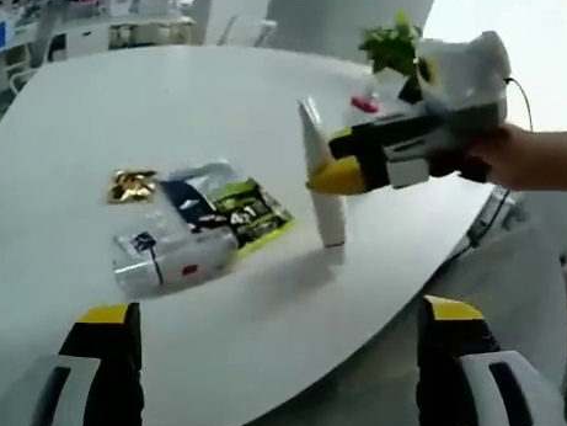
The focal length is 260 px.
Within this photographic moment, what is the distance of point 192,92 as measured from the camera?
1.793 ft

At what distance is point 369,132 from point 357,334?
20.2 centimetres

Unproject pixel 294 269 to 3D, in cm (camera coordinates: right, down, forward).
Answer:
(1.3, 6.2, 28.3)

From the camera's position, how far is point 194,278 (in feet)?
0.797

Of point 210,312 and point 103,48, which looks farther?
point 103,48

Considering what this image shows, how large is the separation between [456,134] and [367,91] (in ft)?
0.731

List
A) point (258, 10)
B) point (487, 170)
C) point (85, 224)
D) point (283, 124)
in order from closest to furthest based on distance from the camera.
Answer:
point (487, 170)
point (85, 224)
point (283, 124)
point (258, 10)

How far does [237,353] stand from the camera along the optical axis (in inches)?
7.98

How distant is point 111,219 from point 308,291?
239 millimetres

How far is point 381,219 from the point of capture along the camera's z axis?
383 millimetres

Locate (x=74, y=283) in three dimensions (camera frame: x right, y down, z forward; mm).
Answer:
(-207, 77, 191)

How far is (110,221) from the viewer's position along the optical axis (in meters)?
0.256

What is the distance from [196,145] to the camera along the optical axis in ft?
1.307

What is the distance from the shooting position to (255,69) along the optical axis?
79.9 centimetres

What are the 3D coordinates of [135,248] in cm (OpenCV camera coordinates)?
(-15.6, 4.0, 24.4)

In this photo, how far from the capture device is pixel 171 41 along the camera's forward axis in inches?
137.83

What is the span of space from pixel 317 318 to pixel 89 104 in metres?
0.600

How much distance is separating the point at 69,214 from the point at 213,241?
19.5 cm

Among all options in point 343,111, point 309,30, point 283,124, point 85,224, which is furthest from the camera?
point 309,30

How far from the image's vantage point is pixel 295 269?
28.4 centimetres

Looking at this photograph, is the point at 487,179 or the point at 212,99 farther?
the point at 212,99

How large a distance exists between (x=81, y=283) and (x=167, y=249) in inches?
4.10

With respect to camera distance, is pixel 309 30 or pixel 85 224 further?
pixel 309 30
